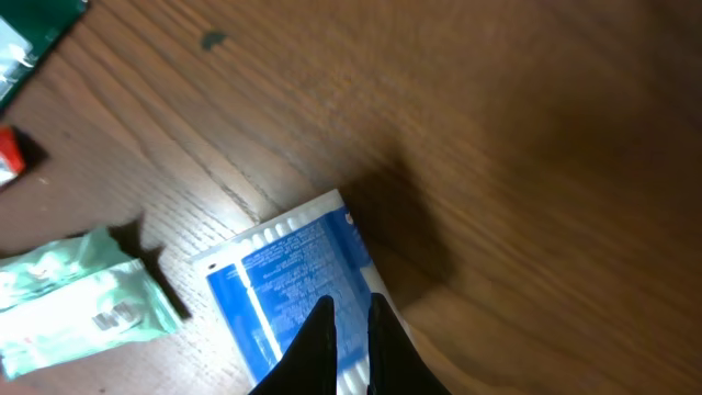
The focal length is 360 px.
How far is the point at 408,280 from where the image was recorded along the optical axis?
8.13 inches

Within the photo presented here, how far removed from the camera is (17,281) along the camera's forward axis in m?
0.21

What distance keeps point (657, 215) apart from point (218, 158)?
0.799ft

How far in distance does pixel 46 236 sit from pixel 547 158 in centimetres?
31.2

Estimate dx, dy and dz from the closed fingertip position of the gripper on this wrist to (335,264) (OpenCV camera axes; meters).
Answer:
(-0.005, -0.007, 0.048)

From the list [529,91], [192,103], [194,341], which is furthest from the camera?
[194,341]

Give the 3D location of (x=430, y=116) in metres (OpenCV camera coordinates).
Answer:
(0.045, -0.043, 0.193)

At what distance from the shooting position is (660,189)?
184 mm

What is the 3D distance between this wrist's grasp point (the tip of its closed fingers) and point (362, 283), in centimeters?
5.2

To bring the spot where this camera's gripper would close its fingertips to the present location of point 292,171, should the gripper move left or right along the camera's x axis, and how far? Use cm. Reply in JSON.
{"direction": "left", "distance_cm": 3.2}

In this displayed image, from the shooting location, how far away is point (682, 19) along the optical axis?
6.82 inches

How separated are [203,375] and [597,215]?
256 millimetres

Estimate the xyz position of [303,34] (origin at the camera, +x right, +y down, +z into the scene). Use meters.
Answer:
(-0.025, -0.089, 0.196)

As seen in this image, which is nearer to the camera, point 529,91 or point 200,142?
point 529,91

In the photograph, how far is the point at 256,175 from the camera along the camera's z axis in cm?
20.9

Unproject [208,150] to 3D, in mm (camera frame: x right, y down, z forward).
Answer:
(-82, -27, 211)

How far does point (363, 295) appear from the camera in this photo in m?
0.14

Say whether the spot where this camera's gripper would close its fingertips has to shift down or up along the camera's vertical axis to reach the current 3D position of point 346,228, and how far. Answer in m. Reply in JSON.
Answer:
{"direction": "up", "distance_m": 0.021}

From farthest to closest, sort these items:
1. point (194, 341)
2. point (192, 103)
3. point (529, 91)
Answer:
point (194, 341), point (192, 103), point (529, 91)

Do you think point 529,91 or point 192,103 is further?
point 192,103

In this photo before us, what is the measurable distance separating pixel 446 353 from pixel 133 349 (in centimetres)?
20.4

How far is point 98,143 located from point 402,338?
23.0 centimetres

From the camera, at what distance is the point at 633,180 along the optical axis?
185 mm

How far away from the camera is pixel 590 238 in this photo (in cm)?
19.1

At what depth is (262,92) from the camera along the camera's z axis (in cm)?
20.3

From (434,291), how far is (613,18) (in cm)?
16.9
